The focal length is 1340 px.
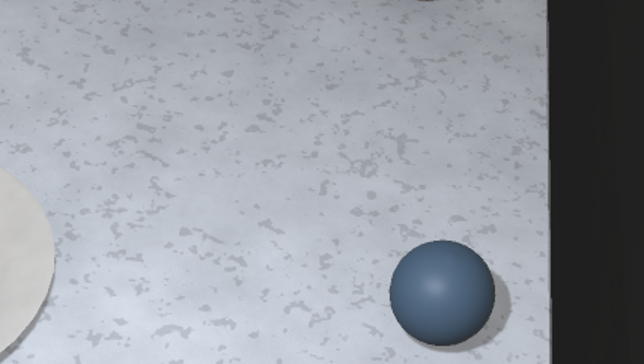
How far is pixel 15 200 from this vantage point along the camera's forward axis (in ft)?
2.876

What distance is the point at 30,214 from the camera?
34.16 inches

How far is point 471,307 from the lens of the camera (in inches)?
31.93

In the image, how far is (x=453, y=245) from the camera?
827 millimetres

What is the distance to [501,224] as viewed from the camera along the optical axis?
3.084ft

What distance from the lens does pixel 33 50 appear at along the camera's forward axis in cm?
102.4
